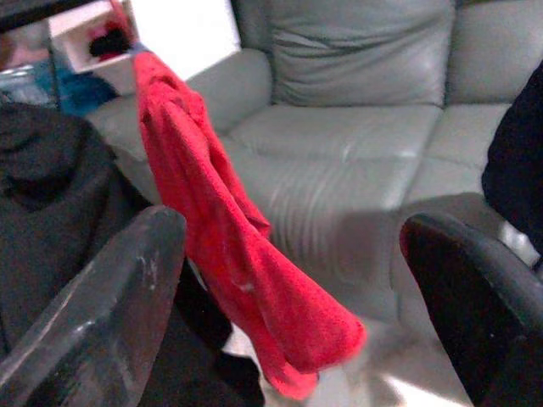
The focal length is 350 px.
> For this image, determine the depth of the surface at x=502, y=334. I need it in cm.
6.1
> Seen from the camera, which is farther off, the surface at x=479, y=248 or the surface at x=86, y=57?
surface at x=86, y=57
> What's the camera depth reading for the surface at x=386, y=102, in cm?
85.9
